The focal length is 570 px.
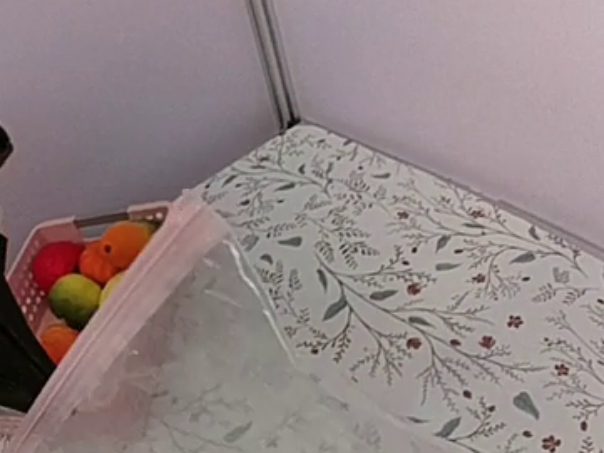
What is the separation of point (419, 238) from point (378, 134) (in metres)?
0.223

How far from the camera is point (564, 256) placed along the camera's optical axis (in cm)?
60.6

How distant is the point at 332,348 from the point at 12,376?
0.399 meters

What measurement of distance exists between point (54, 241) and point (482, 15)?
23.62 inches

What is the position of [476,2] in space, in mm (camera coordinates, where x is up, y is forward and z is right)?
(250, 582, 193)

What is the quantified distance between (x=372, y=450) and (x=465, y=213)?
1.104 ft

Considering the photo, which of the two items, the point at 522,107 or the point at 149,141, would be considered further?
the point at 149,141

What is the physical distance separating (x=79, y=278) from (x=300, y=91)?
1.594ft

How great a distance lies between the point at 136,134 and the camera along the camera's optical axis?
816mm

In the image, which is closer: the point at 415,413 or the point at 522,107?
the point at 415,413

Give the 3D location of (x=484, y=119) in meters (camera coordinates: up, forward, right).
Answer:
(0.132, 0.667, 0.222)

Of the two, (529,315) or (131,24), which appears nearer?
(529,315)

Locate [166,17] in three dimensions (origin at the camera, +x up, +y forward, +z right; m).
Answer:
(0.306, 0.776, -0.192)

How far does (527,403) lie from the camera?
477 mm

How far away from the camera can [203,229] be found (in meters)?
0.171

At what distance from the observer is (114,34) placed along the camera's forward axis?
73.1 centimetres

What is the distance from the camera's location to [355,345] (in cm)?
56.9

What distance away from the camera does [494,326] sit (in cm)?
55.3

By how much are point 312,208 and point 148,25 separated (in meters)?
0.350

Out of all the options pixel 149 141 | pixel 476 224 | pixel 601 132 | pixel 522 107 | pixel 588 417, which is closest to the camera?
pixel 588 417

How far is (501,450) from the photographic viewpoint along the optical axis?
448 mm

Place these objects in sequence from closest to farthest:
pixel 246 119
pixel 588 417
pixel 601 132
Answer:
pixel 588 417 < pixel 601 132 < pixel 246 119

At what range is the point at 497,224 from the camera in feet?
2.182
